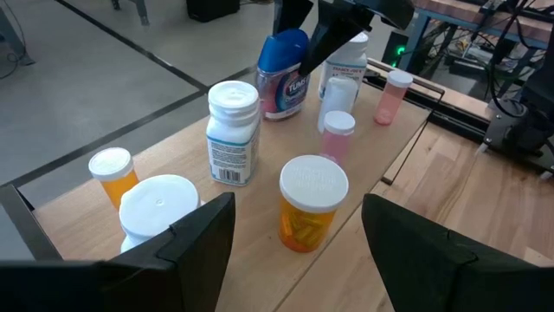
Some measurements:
> Which direction, right or left, in the camera's frame, would you tell someone to slide the gripper so it sits level with the white bottle at (234, 130) side to side?
Left.
> Suppose the picture were reflected as in a mirror. Where would the white bottle at (234, 130) sit relative to the gripper, left or right?
Right.
